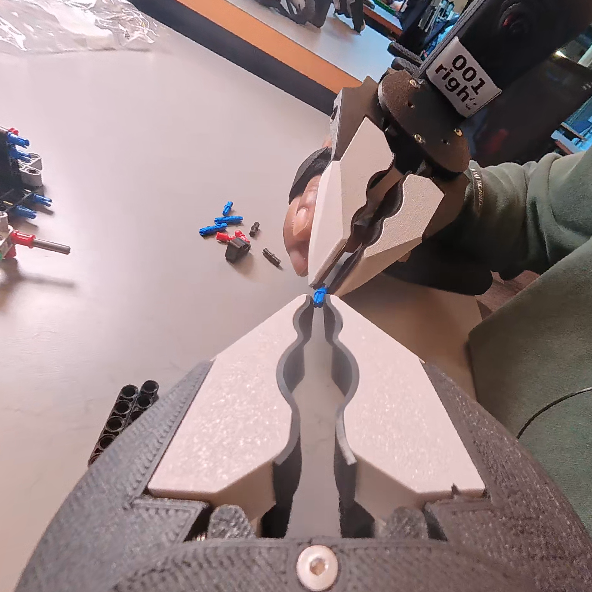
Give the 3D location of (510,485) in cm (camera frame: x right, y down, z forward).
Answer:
(4.1, 3.6, 5.9)

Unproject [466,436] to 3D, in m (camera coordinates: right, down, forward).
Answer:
(0.037, 0.031, 0.070)

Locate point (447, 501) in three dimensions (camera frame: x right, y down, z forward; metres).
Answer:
(0.028, 0.038, 0.058)

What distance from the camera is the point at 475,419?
0.074 metres

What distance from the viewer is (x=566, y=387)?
20.7 cm

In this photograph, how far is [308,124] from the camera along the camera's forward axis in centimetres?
54.5

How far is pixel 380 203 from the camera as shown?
0.222 metres

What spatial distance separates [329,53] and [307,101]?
0.089m

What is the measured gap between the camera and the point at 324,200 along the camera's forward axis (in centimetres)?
17.3

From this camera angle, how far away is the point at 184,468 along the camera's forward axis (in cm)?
6.6

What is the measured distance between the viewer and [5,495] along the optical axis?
0.125 meters

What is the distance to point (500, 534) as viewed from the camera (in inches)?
2.03

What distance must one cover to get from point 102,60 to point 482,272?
1.551ft

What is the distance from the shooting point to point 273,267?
0.277 meters

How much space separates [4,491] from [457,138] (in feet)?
0.938

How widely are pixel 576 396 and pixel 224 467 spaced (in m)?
0.235
